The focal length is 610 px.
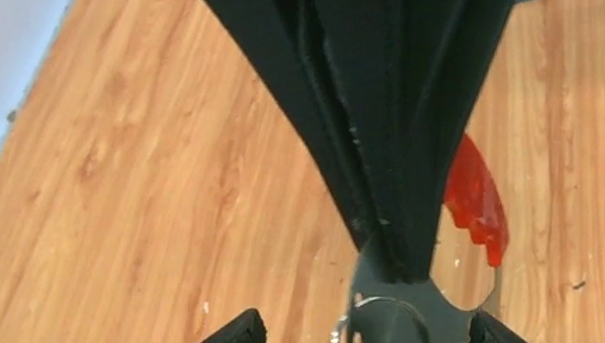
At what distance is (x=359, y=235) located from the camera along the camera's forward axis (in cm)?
13.6

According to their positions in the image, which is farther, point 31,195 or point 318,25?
point 31,195

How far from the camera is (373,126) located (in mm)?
117

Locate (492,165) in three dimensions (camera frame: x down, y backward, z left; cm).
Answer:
(-0.5, -49.1, -15.7)

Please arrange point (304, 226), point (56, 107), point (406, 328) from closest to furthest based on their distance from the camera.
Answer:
1. point (406, 328)
2. point (304, 226)
3. point (56, 107)

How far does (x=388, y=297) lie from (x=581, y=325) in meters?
0.316

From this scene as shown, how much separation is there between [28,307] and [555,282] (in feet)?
1.619

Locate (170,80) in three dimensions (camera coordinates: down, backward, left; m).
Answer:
(-0.101, -0.722, 0.148)

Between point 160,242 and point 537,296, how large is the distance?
1.144ft

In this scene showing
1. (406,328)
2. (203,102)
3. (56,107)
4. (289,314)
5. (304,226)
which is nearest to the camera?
(406,328)

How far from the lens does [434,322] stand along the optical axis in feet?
0.448

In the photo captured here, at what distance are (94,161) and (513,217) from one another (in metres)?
0.459

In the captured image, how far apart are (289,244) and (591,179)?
253 millimetres

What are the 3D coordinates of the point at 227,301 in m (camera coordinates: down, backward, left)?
(0.112, -0.518, 0.063)

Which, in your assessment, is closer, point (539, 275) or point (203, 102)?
point (539, 275)

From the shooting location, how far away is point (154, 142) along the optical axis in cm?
67.3

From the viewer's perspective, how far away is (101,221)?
2.086ft

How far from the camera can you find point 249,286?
1.702ft

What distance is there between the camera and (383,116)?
0.115 m

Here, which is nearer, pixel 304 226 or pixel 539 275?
pixel 539 275

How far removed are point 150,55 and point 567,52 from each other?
479mm

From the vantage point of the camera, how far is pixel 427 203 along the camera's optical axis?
0.444ft

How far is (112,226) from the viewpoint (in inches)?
24.61
